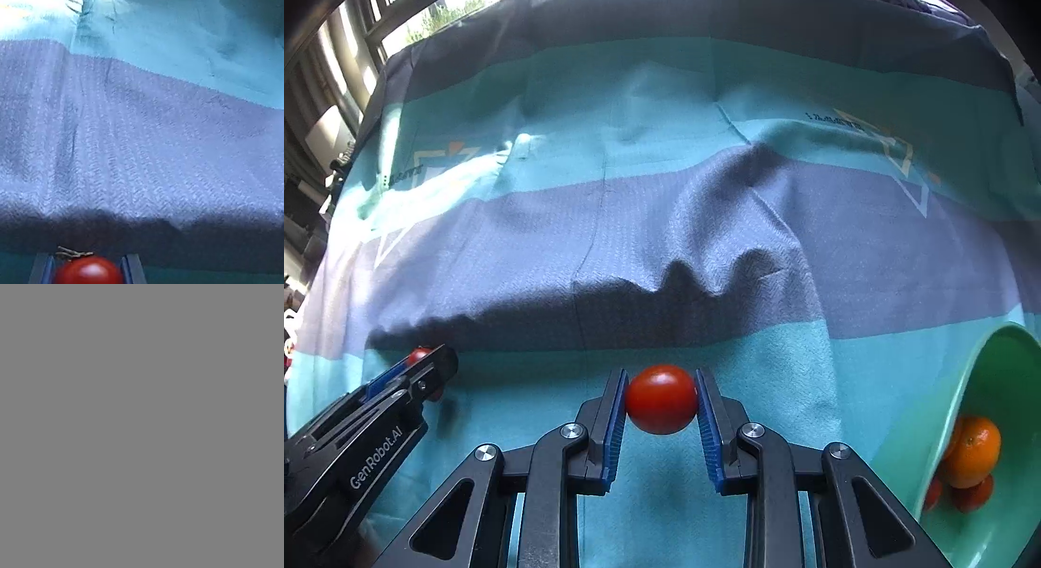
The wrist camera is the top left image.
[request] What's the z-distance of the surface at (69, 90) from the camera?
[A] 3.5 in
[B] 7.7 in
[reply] [B]
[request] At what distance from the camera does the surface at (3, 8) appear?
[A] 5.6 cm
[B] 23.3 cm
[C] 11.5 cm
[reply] [B]
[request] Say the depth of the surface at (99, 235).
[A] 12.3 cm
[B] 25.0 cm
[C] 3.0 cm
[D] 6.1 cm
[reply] [A]
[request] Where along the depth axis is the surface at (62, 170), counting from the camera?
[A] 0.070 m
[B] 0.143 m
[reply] [B]
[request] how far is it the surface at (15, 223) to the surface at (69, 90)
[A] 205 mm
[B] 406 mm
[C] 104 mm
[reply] [C]
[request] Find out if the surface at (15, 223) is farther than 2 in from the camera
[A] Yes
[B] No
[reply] [A]
